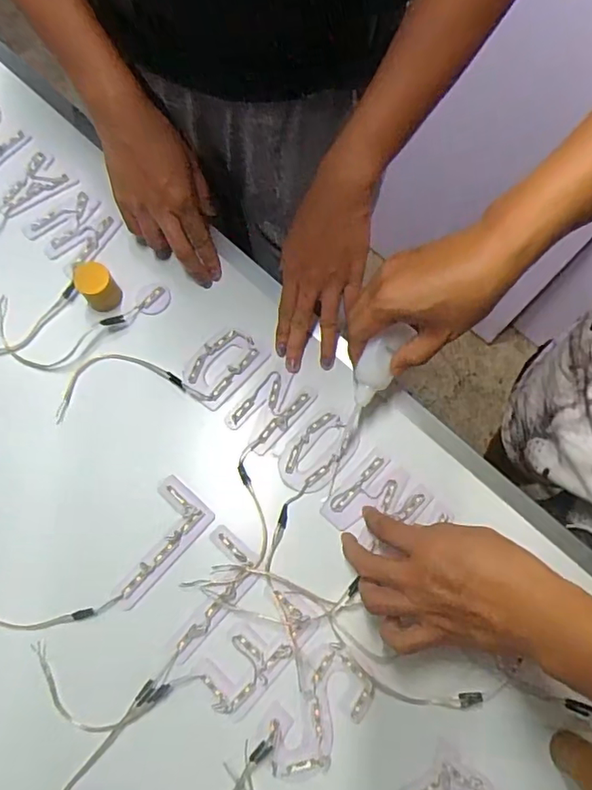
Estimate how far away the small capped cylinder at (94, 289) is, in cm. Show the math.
Edges: (79, 263), (114, 310)
True size ≈ 5.7 cm
Size in the image = √((114 - 79)² + (310 - 263)²) = 59 px
Focal length ≈ 530 px
Depth = focal length · true size / size in the image = 530 · 5.7 / 59 = 51.2 cm
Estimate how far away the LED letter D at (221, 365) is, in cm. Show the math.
Edges: (251, 337), (195, 396)
True size ≈ 8.0 cm
Size in the image = √((251 - 195)² + (396 - 337)²) = 81 px
Depth = focal length · true size / size in the image = 530 · 8.0 / 81 = 52.3 cm
